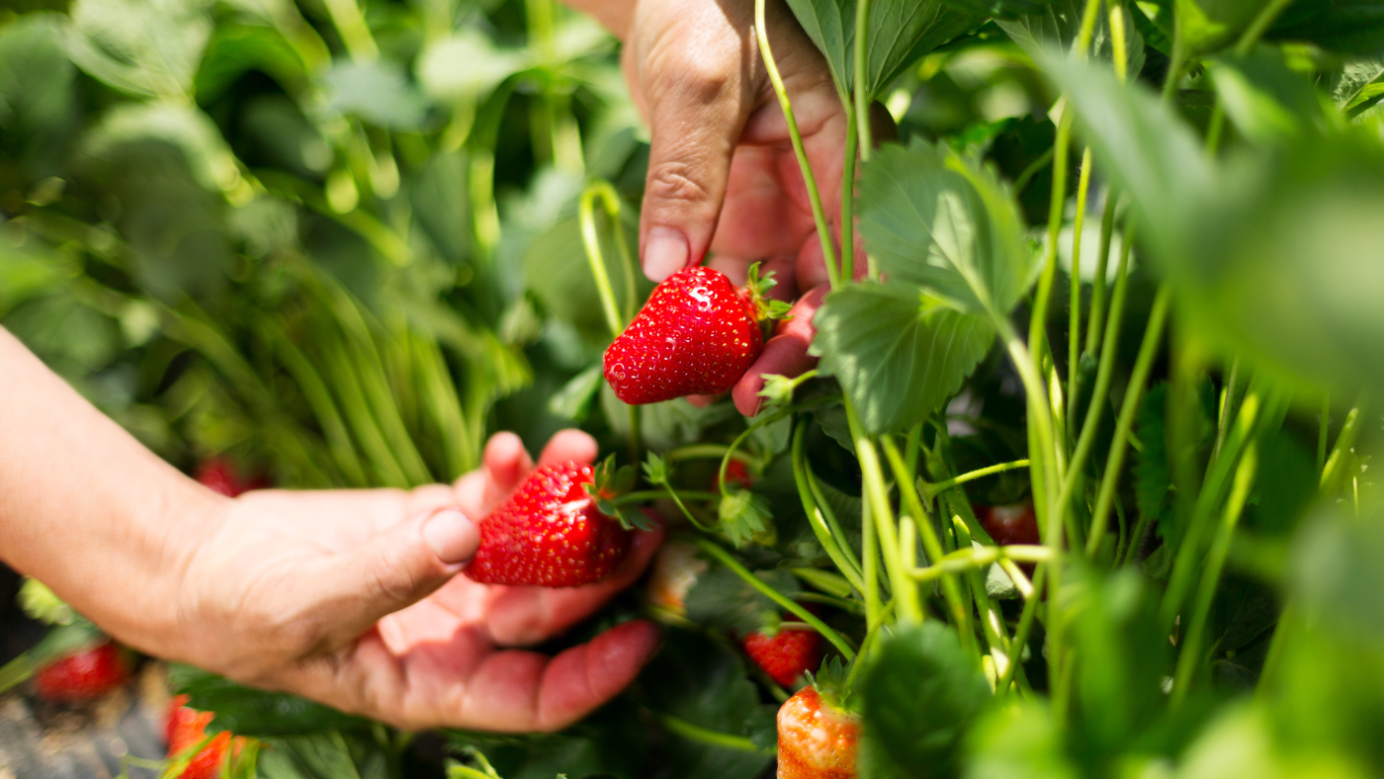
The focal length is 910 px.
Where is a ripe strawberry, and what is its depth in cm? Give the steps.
Position in the image: (689, 338)
Edge pixels: (611, 385), (772, 283)
Size in the image = √((772 - 611)² + (385 - 283)²) = 191 px
Physical size ≈ 4.6 cm
Distance from the camera = focal length · physical size / size in the image = 910 · 4.6 / 191 = 21.9 cm
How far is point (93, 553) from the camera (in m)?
0.268
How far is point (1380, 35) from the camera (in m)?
0.163
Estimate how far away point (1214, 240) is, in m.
0.103
